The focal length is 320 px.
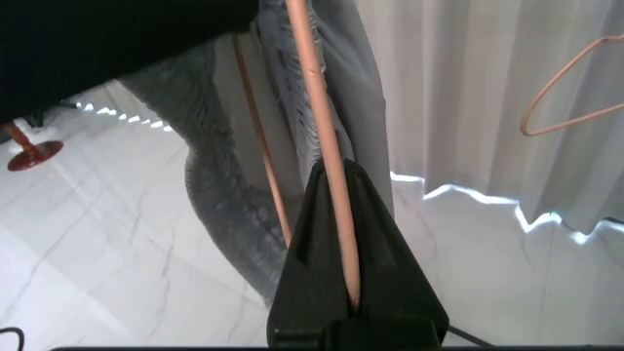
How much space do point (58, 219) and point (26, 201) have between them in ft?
1.618

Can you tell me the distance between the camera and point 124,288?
139.0 centimetres

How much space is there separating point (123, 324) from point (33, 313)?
499 mm

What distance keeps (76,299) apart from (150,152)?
1136 mm

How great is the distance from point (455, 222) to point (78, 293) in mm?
1721

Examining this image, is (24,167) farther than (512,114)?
Yes

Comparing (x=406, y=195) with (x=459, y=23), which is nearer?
(x=459, y=23)

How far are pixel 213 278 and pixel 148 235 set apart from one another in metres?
0.521

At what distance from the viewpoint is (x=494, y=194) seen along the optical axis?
1.371m

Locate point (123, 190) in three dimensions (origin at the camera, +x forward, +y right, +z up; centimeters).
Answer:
(197.0, -117.0, -8.6)

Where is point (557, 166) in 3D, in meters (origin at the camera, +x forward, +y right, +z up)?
(1.091, 0.880, 0.038)

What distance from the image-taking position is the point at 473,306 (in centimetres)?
107.1

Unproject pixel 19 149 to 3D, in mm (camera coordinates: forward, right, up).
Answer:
(2787, -2604, 247)

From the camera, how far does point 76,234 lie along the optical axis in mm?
1746

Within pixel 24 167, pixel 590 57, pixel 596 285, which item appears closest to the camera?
pixel 590 57

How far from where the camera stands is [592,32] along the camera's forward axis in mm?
845

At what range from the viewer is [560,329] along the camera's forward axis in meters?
0.967

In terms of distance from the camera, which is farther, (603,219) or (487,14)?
(603,219)

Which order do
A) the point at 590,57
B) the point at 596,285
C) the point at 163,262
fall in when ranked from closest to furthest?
the point at 590,57 < the point at 596,285 < the point at 163,262

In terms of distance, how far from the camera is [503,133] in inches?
46.08

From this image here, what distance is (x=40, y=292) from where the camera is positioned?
1.468 metres

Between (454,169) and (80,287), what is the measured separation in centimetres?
181.4

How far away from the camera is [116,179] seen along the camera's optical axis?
208.7cm
